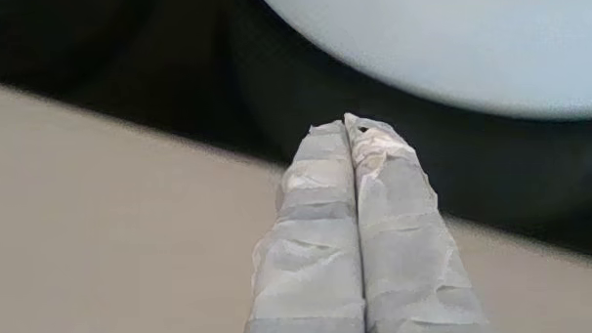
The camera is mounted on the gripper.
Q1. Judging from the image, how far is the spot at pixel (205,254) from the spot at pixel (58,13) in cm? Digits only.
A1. 17.8

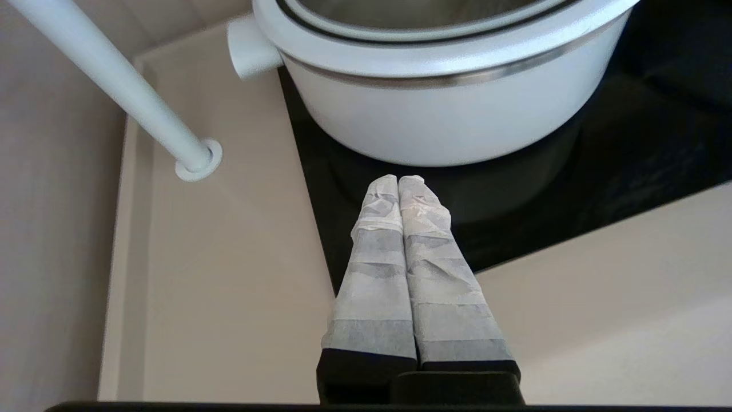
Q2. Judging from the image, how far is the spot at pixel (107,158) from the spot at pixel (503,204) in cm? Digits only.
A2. 43.6

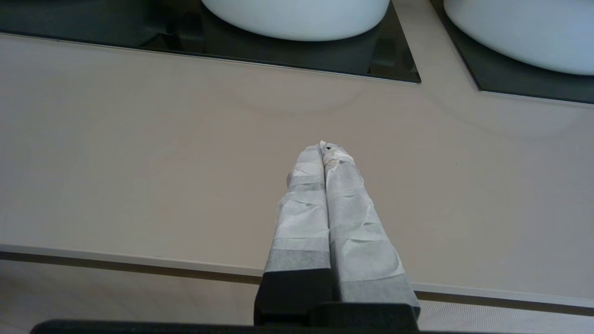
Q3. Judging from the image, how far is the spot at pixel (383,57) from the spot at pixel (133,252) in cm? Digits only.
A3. 40.6

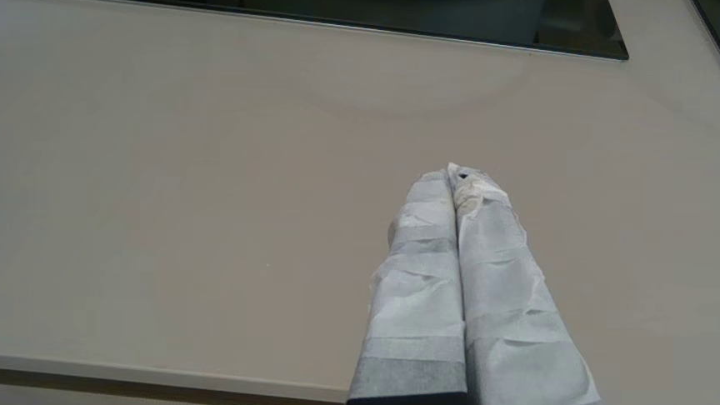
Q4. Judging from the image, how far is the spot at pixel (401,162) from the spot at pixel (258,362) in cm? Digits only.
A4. 14.5

